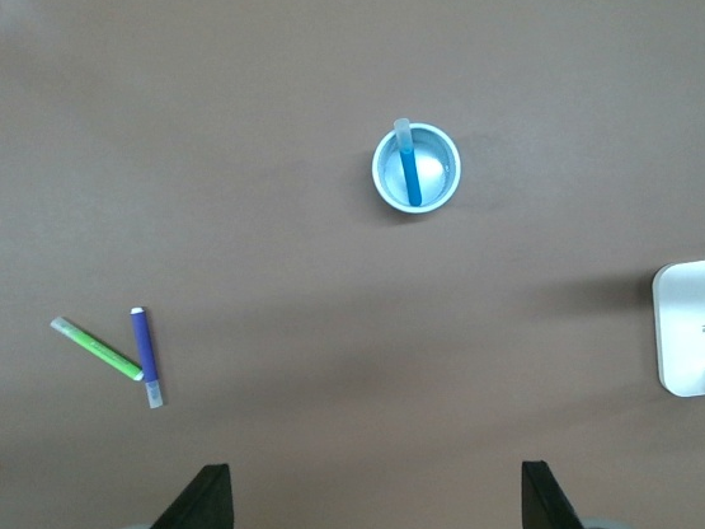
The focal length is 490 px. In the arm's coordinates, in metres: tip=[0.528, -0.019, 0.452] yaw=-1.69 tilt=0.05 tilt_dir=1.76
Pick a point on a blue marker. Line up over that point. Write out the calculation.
Blue marker: pixel (402, 126)
Spot straight below the gripper: (415, 290)
Offset right in the picture ≈ -0.007 m
Offset up in the picture ≈ 0.178 m
Picture right, in the arm's axes = (cos(yaw), sin(yaw)) = (cos(-1.69), sin(-1.69)) = (-0.119, -0.993)
Picture up, in the arm's axes = (-sin(yaw), cos(yaw)) = (0.993, -0.119)
Move = offset right × picture right + offset up × picture up = -0.007 × (-0.119, -0.993) + 0.178 × (0.993, -0.119) = (0.178, -0.014) m
New position = tip + move = (0.528, -0.019) + (0.178, -0.014) = (0.706, -0.033) m
Distance to move = √(0.178² + (-0.014)²) = 0.179 m
Lined up before moving (within 0.02 m)? 0.179 ≥ 0.02, so no
